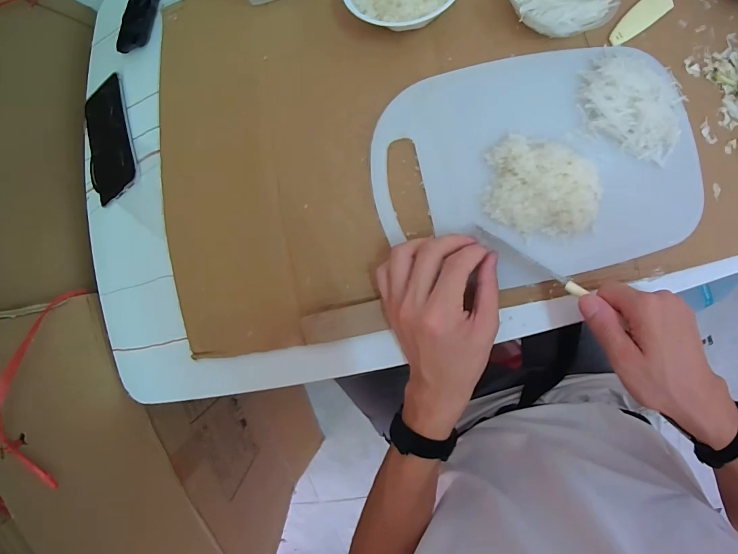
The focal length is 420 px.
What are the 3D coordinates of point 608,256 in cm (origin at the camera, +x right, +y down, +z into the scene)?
(21.5, -1.8, 33.1)

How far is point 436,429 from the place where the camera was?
340 mm

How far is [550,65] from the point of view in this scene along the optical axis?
1.089 feet

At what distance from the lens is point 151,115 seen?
1.373 ft

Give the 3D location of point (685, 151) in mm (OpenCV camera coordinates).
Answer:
(303, -125, 305)

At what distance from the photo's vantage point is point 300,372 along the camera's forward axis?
401mm

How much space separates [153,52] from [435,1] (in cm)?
34.7

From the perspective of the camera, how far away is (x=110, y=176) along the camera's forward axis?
423 millimetres

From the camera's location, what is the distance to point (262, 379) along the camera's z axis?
0.412m

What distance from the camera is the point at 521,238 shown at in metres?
0.344

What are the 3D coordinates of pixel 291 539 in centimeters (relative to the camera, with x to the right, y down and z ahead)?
(-32.6, 90.0, 123.0)

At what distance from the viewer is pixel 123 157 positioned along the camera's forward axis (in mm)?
420

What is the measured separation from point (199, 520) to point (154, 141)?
487mm

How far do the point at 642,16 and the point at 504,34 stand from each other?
15.7cm

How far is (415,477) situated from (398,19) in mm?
409

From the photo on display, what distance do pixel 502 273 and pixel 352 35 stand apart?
27.3 centimetres

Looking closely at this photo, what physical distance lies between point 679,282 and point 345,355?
338mm

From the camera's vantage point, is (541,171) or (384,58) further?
(384,58)

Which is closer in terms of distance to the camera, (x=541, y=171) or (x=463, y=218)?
(x=541, y=171)

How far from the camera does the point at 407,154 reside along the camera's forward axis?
36.3 centimetres
